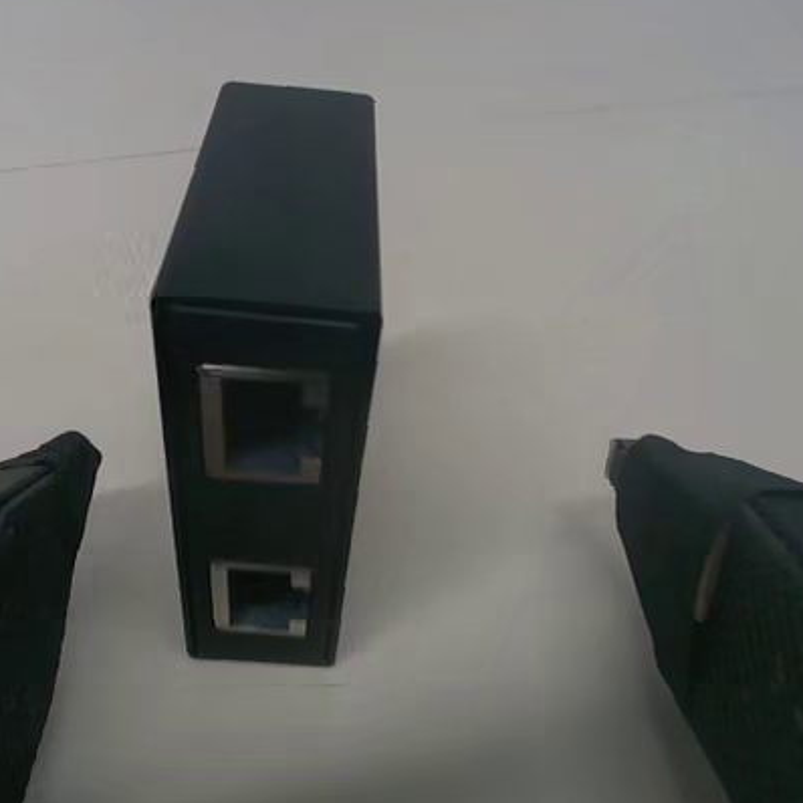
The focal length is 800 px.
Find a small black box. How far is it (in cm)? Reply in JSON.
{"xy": [271, 364], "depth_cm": 6.9}
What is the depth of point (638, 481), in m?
0.09
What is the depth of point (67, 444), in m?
0.09
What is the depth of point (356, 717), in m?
0.09
